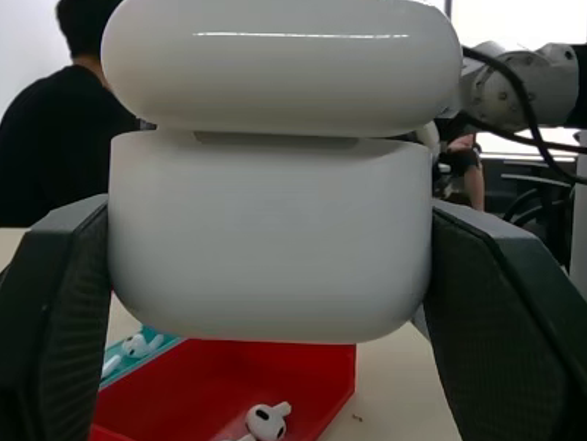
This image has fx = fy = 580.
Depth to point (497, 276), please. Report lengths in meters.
0.076 meters

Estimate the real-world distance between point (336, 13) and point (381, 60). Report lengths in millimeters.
9 millimeters

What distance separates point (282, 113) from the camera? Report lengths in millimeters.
81 millimeters

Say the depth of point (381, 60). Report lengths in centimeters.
7.8 centimeters

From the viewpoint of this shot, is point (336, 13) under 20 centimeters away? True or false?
true

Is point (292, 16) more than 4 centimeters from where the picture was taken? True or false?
true

